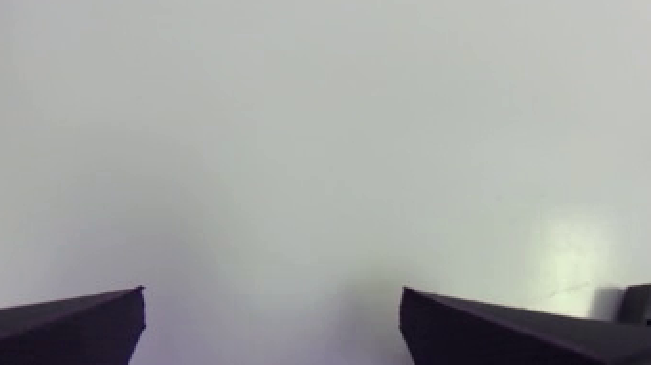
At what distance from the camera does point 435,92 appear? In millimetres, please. 165 millimetres
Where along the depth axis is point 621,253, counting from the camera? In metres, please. 0.139 metres
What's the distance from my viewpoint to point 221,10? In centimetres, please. 19.1 centimetres
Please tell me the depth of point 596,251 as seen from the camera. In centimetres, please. 14.1 centimetres
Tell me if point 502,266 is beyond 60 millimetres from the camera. Yes
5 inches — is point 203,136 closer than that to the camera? No
